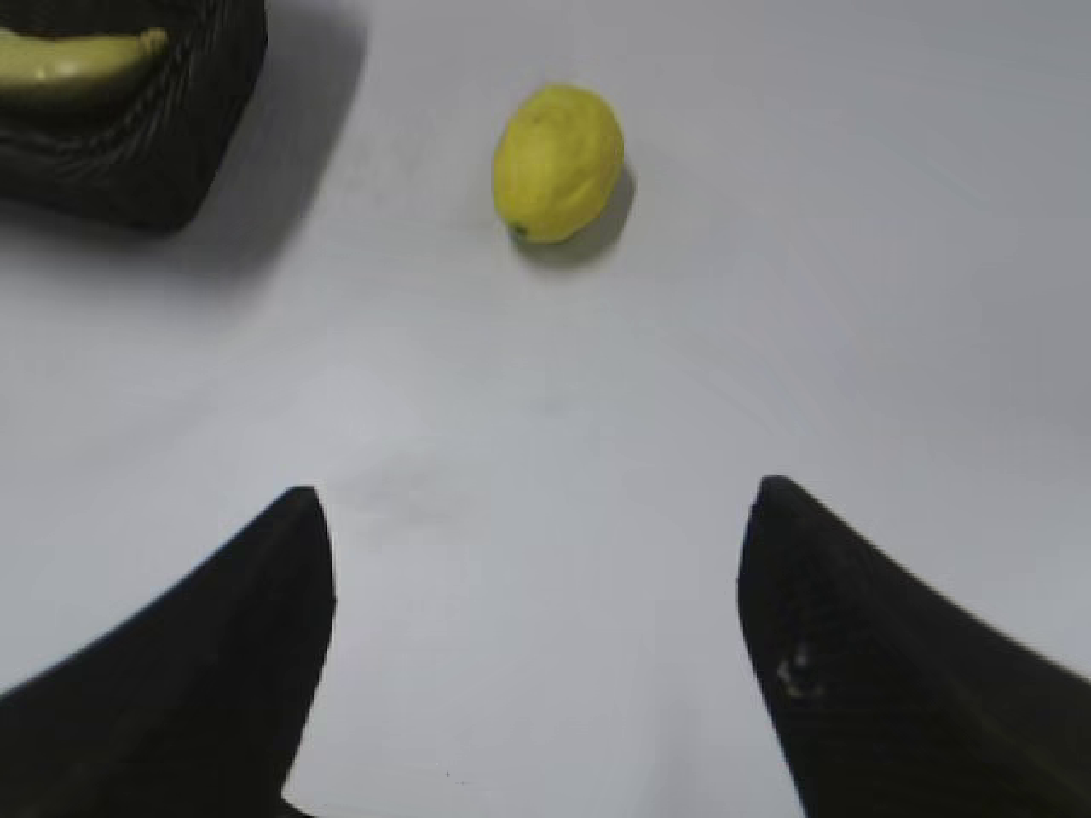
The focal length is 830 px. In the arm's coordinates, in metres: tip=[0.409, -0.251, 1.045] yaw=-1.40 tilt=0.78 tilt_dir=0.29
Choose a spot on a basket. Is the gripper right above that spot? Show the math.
Basket: pixel (138, 166)
Where the gripper would land: (598, 635)
Error right in the image ≈ -0.181 m
Error up in the image ≈ 0.186 m
Image right, in the arm's axes = (cos(yaw), sin(yaw)) = (cos(-1.40), sin(-1.40)) = (0.170, -0.985)
Image up, in the arm's axes = (-sin(yaw), cos(yaw)) = (0.985, 0.170)
Move = error right × image right + error up × image up = -0.181 × (0.170, -0.985) + 0.186 × (0.985, 0.170) = (0.152, 0.210) m
Goal = tip + move = (0.409, -0.251) + (0.152, 0.210) = (0.561, -0.041) m
Length of the move = √(0.152² + 0.210²) = 0.259 m
Lined up (within 0.02 m)? 0.259 ≥ 0.02, so no
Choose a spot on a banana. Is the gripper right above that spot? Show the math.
Banana: pixel (74, 75)
Where the gripper would land: (598, 635)
Error right in the image ≈ -0.251 m
Error up in the image ≈ 0.271 m
Image right, in the arm's axes = (cos(yaw), sin(yaw)) = (cos(-1.40), sin(-1.40)) = (0.170, -0.985)
Image up, in the arm's axes = (-sin(yaw), cos(yaw)) = (0.985, 0.170)
Move = error right × image right + error up × image up = -0.251 × (0.170, -0.985) + 0.271 × (0.985, 0.170) = (0.224, 0.293) m
Goal = tip + move = (0.409, -0.251) + (0.224, 0.293) = (0.633, 0.042) m
Length of the move = √(0.224² + 0.293²) = 0.369 m
Lined up (within 0.02 m)? 0.369 ≥ 0.02, so no
